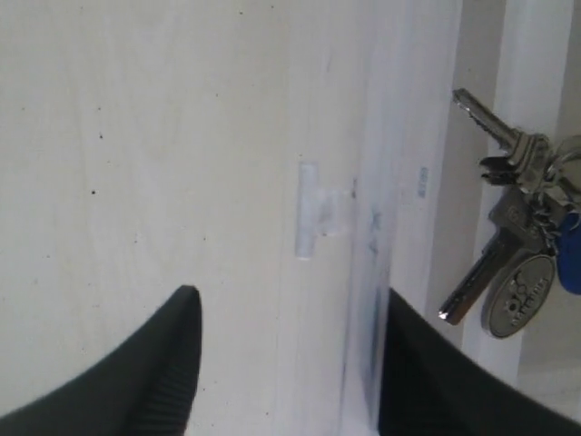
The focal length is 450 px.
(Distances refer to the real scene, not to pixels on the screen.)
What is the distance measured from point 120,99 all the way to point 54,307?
10.7cm

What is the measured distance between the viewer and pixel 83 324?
0.227 meters

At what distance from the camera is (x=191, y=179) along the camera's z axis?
22.9 cm

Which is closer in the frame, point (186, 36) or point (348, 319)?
point (186, 36)

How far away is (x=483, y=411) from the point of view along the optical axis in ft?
0.217

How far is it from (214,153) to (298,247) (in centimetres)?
7.0

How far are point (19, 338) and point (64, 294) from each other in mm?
29

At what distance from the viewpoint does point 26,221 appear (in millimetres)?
212

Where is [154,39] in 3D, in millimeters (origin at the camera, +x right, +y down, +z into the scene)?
(-64, -76, 214)

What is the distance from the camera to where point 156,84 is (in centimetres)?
21.8

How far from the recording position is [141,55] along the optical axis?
0.214 metres

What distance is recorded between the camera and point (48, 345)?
8.81 inches

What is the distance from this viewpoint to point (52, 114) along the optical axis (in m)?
0.208

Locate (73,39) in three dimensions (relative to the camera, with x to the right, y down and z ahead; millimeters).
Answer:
(-98, -73, 205)

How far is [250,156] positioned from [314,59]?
0.062 m

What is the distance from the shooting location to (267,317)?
252mm

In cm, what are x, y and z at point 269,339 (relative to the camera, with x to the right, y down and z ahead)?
(-1.1, 7.9, 25.5)

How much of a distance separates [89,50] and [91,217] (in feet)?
0.257

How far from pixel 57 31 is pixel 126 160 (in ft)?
0.209
